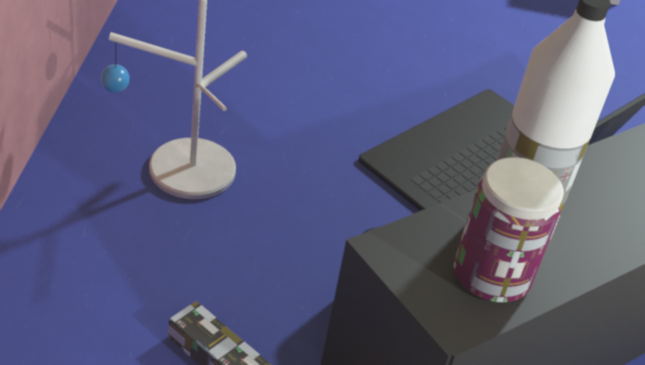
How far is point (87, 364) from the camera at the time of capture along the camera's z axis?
1.289 m

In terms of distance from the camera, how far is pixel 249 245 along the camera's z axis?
4.847 feet

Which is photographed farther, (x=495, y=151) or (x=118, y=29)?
(x=118, y=29)

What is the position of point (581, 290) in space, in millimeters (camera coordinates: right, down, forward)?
(290, 121, 1164)

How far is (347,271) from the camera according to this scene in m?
1.193

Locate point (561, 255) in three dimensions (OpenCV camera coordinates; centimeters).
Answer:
(27.7, 8.5, 120.1)

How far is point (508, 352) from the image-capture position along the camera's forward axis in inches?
45.03

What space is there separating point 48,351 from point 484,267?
56.3 centimetres

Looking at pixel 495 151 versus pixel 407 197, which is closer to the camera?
pixel 407 197

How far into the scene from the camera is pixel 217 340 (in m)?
1.296

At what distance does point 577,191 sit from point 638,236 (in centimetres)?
9.5

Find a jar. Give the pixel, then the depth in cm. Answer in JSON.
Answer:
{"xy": [508, 229], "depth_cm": 105.6}

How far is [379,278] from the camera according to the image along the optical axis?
3.739 ft

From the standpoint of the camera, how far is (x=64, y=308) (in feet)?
4.429

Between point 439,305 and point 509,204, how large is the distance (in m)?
0.148

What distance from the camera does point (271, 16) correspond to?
1.919 meters

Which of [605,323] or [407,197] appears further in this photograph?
[407,197]

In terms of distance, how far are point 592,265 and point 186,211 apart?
601 mm
